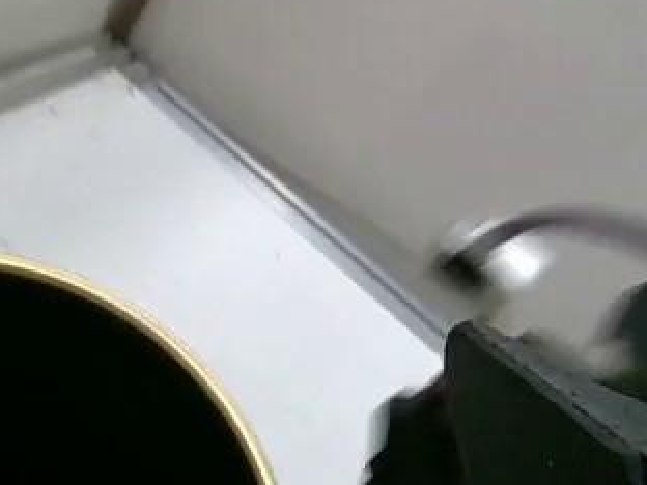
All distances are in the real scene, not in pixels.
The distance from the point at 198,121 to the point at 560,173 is 0.372m.
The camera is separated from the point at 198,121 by 0.872m.
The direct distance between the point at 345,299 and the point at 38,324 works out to 0.498m.
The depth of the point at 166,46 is 0.912m.
